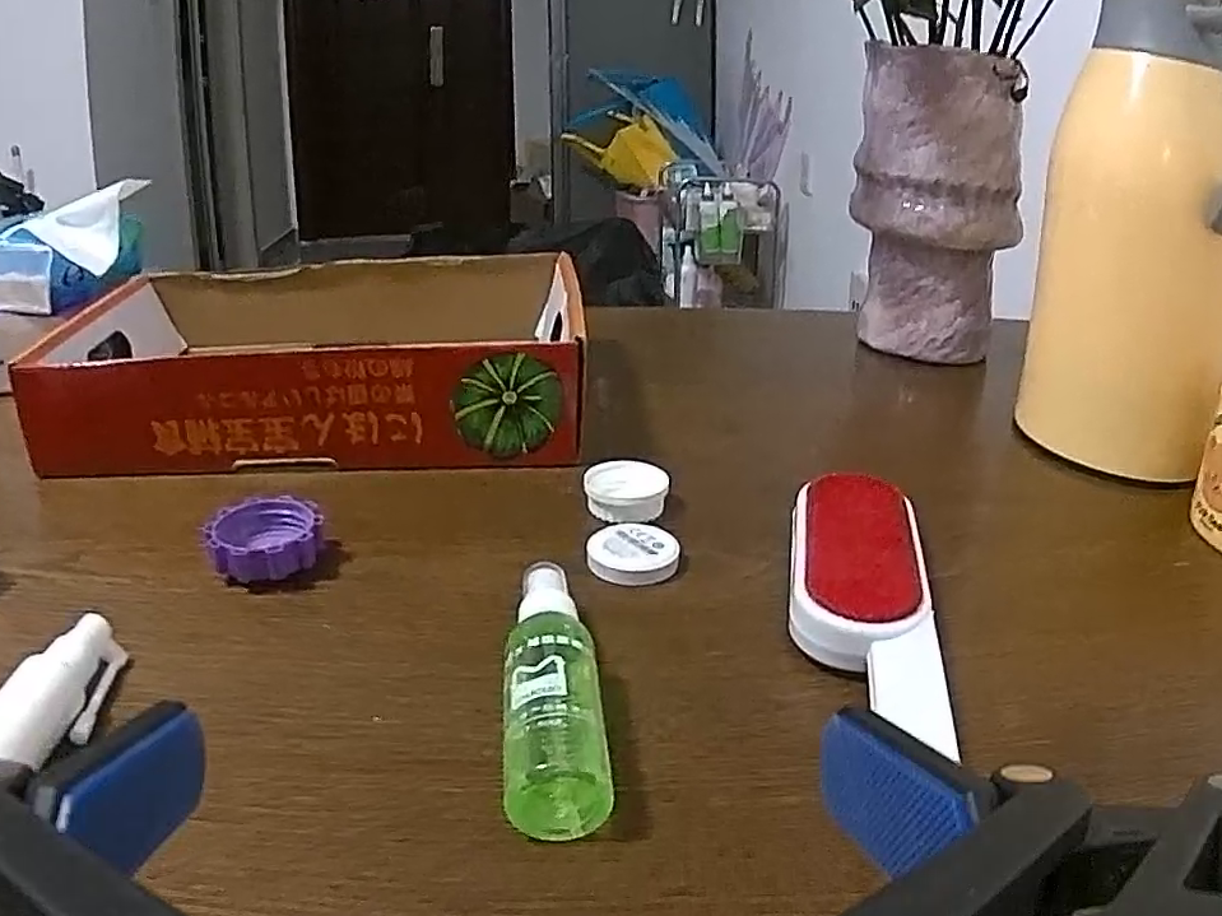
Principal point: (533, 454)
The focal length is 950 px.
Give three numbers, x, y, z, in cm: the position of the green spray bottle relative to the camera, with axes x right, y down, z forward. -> [1.0, 6.9, 27.8]
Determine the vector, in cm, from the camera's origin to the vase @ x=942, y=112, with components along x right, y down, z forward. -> [29.7, -26.5, 58.2]
